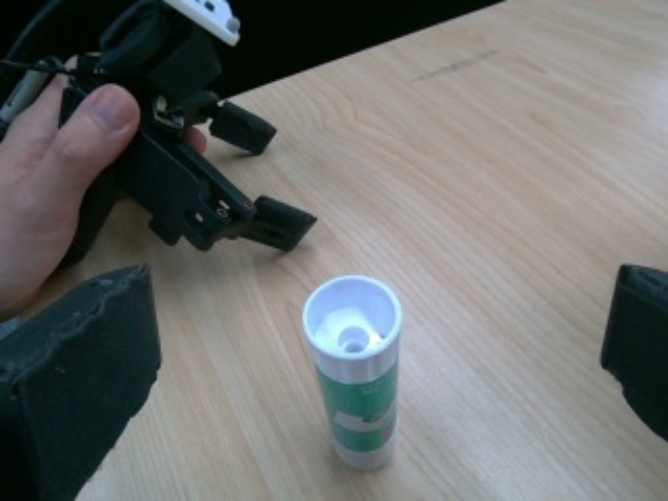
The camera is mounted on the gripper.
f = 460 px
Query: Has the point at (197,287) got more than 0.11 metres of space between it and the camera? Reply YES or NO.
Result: YES
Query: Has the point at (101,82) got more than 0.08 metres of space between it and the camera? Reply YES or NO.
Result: YES
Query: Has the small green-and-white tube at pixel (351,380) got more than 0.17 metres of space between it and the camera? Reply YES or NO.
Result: NO
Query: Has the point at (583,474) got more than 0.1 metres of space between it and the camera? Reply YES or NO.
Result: YES
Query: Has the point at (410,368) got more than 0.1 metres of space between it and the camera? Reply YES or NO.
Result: YES
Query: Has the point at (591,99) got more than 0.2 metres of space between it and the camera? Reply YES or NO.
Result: YES
